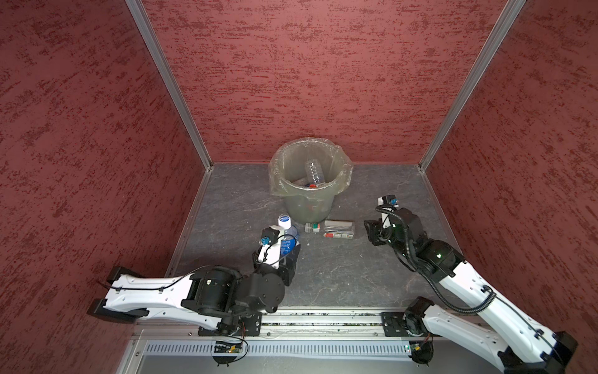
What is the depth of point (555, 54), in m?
0.611
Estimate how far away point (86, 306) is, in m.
0.583
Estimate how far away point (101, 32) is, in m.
0.623
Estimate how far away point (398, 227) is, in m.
0.543
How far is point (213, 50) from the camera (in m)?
0.828
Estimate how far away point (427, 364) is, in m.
0.692
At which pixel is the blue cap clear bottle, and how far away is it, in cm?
(314, 174), 95.0 cm
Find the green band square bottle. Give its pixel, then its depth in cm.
(332, 228), 99.0 cm
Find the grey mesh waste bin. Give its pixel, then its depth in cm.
(323, 170), 98.2 cm
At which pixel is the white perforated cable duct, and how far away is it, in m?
(256, 351), 0.720 m
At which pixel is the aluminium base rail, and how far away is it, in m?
(300, 326), 0.769 m
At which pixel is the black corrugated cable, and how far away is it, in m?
(492, 294), 0.417 m
